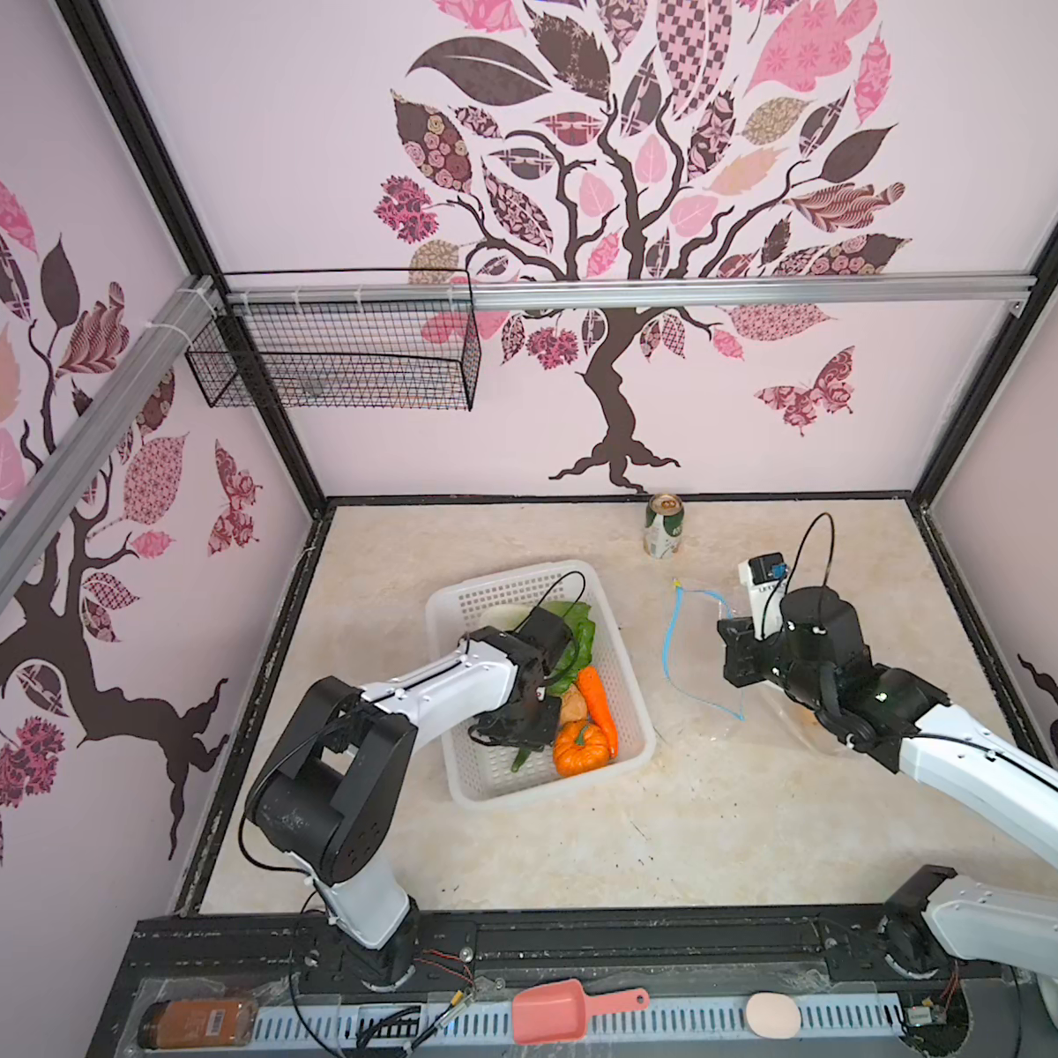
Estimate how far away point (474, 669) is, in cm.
61.5
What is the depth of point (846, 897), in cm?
80.4
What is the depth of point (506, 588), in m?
0.999
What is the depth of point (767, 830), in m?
0.852
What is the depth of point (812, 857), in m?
0.830
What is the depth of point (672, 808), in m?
0.875
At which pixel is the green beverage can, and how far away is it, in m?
(663, 525), 1.067 m
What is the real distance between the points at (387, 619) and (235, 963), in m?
0.500
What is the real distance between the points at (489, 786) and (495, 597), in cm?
27.9
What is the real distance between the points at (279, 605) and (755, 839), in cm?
88.6
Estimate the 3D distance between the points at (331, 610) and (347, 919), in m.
0.594
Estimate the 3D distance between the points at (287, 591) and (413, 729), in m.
0.814
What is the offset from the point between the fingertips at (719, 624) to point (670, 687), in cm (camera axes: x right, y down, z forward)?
-6.1, 8.2, 1.3
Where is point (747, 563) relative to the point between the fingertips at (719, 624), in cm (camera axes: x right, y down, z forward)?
1.2, -7.8, -9.6
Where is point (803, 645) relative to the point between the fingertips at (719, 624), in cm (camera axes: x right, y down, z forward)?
4.2, 0.0, -20.0
